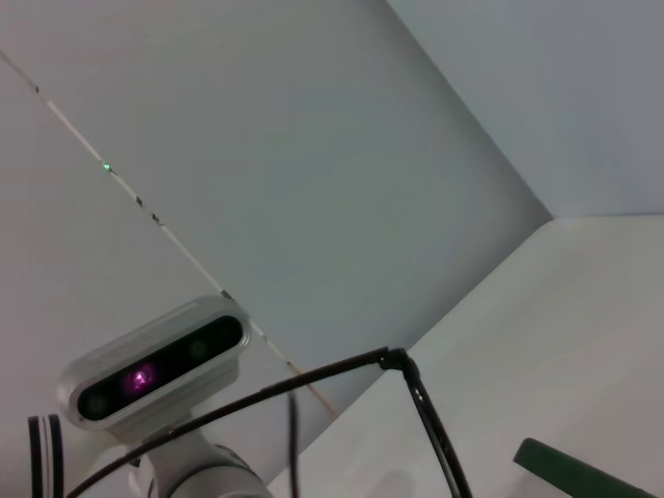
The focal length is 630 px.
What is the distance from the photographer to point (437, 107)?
773mm

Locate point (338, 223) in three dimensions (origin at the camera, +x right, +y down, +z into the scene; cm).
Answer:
(0.0, -3.3, 75.5)

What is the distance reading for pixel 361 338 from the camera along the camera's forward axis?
779mm

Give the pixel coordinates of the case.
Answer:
[564, 471]

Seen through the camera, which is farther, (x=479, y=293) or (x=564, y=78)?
(x=479, y=293)

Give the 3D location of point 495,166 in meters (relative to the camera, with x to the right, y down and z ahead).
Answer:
(0.200, -0.108, 0.806)

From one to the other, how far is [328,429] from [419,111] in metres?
0.40

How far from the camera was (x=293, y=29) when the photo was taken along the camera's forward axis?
2.280 feet

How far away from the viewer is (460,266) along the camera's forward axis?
81.0 cm

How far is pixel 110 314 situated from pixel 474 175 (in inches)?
18.32

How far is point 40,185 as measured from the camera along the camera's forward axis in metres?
0.63

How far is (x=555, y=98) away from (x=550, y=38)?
8.3 centimetres

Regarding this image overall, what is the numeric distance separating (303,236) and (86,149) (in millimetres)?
251

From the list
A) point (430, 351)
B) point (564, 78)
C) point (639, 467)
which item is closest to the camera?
point (639, 467)

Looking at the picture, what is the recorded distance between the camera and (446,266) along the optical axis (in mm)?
804

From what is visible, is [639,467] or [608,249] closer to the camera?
[639,467]

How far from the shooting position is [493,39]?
655mm

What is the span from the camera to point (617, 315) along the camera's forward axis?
56.7 cm
